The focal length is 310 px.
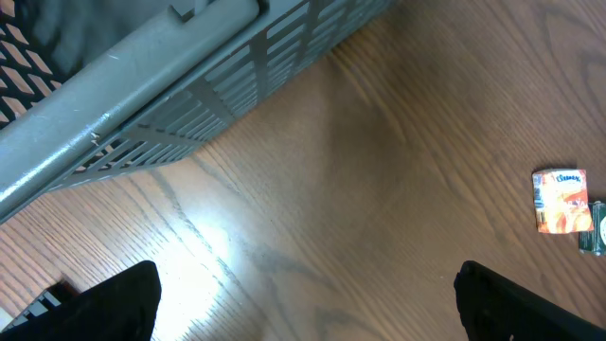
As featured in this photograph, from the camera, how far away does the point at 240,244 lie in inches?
13.75

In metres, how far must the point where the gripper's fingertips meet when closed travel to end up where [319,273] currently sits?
0.275

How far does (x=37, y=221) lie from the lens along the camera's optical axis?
0.331 m

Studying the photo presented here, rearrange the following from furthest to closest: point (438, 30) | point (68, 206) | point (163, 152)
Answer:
1. point (438, 30)
2. point (68, 206)
3. point (163, 152)

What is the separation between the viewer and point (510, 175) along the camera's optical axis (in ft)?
1.247

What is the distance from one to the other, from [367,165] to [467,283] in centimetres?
28.2

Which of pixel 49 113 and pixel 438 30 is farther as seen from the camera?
pixel 438 30

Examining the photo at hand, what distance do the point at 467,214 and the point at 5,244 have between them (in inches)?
20.60

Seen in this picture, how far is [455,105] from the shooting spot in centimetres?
37.6

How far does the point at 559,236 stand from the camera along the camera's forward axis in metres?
0.384

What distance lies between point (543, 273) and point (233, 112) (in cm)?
41.8

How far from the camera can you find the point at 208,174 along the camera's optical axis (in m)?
0.348

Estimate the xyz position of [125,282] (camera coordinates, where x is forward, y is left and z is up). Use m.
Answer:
(0.082, 0.049, -0.030)

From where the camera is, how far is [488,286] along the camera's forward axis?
0.253 ft

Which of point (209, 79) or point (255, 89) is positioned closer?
point (209, 79)

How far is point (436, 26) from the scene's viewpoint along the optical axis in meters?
0.376

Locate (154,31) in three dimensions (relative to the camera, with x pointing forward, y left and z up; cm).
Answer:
(10.9, 5.4, 5.0)

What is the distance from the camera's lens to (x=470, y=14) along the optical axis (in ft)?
1.249

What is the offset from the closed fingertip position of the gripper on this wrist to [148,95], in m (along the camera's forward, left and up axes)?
(0.018, 0.057, 0.062)

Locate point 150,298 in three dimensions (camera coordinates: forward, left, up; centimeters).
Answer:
(9.4, 4.8, -3.9)

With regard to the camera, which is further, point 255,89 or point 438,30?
point 438,30

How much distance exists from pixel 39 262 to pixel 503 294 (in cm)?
42.9

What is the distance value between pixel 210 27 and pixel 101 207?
31.0 centimetres

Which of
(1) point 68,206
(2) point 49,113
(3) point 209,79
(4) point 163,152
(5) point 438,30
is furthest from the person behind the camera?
(5) point 438,30

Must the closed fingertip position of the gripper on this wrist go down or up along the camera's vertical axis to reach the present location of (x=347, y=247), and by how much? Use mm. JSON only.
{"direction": "down", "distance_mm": 55}

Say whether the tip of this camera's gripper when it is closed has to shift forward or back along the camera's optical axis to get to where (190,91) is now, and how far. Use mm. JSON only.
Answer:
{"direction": "forward", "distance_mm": 52}

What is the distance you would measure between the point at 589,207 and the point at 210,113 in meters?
0.452
